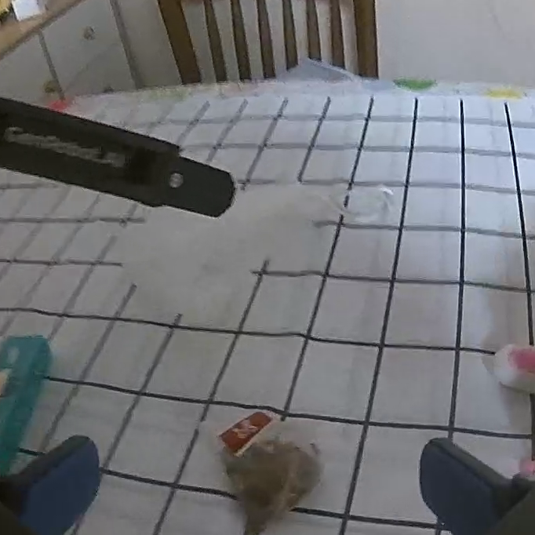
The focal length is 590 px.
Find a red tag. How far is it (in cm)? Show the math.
Pixel: (260, 420)
Opposite edges: (226, 447), (263, 412)
Apparent size = sqrt((263 - 226)^2 + (447 - 412)^2) = 51 px
Actual size ≈ 2.1 cm
Distance from the camera = focal length * actual size / apparent size = 590 * 2.1 / 51 = 24.3 cm
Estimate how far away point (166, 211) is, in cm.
40.6
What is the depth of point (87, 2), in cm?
102.5
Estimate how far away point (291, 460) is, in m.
0.219
